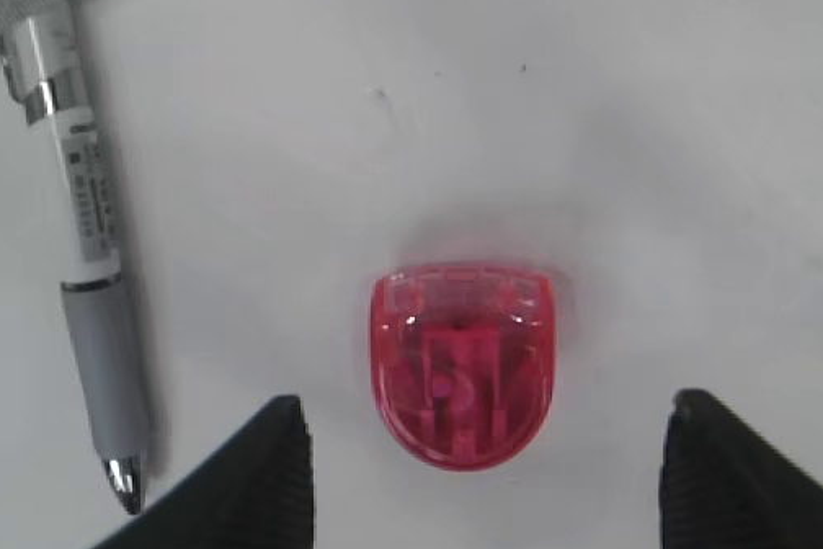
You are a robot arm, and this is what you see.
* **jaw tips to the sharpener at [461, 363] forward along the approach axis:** 0.034 meters
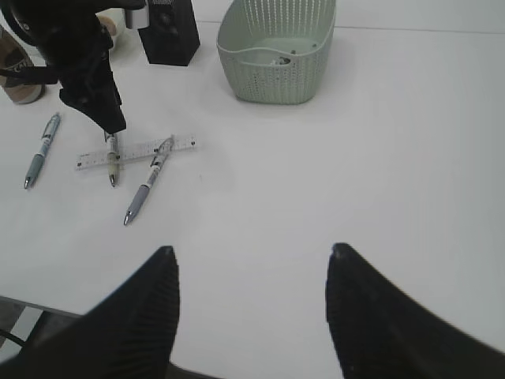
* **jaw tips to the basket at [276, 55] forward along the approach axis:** 0.439 meters
